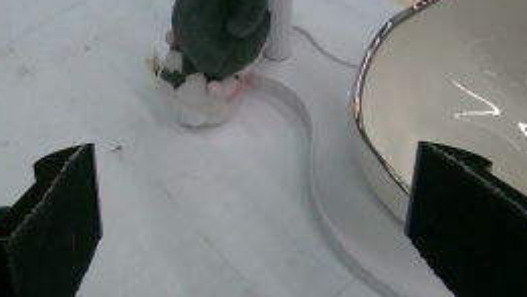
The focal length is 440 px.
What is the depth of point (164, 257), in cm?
25.4
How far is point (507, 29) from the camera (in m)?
0.217
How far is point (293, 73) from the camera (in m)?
0.306
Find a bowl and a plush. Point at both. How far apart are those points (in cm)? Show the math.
Bowl: at (497, 77), depth ≈ 23.2 cm
Plush: at (221, 15), depth ≈ 23.3 cm
Gap across the image ≈ 15.1 cm
Depth gap = 23.3 − 23.2 = 0.1 cm
Distance = √(gap across the image² + depth gap²) = √(15.1² + 0.1²) = 15.1 cm
